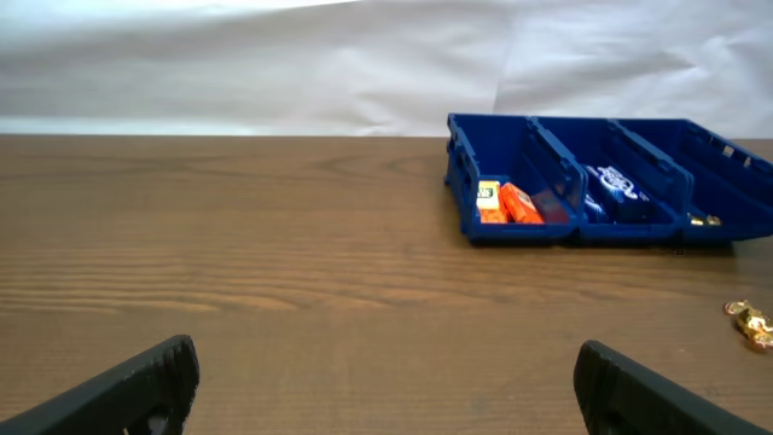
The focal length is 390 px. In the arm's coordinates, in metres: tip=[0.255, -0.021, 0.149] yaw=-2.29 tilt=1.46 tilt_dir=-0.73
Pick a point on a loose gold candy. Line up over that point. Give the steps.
Loose gold candy: pixel (751, 325)
Spot straight below the gripper: below the image
Offset right in the image ~ 0.285 m
Offset up in the image ~ 0.160 m
Image right, in the arm's axes = (cos(yaw), sin(yaw)) = (cos(-2.29), sin(-2.29)) = (-0.659, -0.752)
Image up, in the arm's axes = (-sin(yaw), cos(yaw)) = (0.752, -0.659)
Move = offset right * image right + offset up * image up = 0.285 * (-0.659, -0.752) + 0.160 * (0.752, -0.659) = (-0.067, -0.320) m
Target = tip + move = (0.255, -0.021) + (-0.067, -0.320) = (0.188, -0.341) m
Distance to move = sqrt((-0.067)**2 + (-0.320)**2) = 0.327 m
Already lined up (within 0.02 m)? 0.327 >= 0.02, so no
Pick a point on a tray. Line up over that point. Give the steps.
Tray: pixel (580, 181)
Spot straight below the gripper: below the image
Offset right in the image ~ 0.170 m
Offset up in the image ~ 0.259 m
Image right, in the arm's axes = (cos(yaw), sin(yaw)) = (cos(-2.29), sin(-2.29)) = (-0.659, -0.752)
Image up, in the arm's axes = (-sin(yaw), cos(yaw)) = (0.752, -0.659)
Move = offset right * image right + offset up * image up = 0.170 * (-0.659, -0.752) + 0.259 * (0.752, -0.659) = (0.083, -0.299) m
Target = tip + move = (0.255, -0.021) + (0.083, -0.299) = (0.338, -0.320) m
Distance to move = sqrt(0.083**2 + (-0.299)**2) = 0.310 m
Already lined up (within 0.02 m)? 0.310 >= 0.02, so no
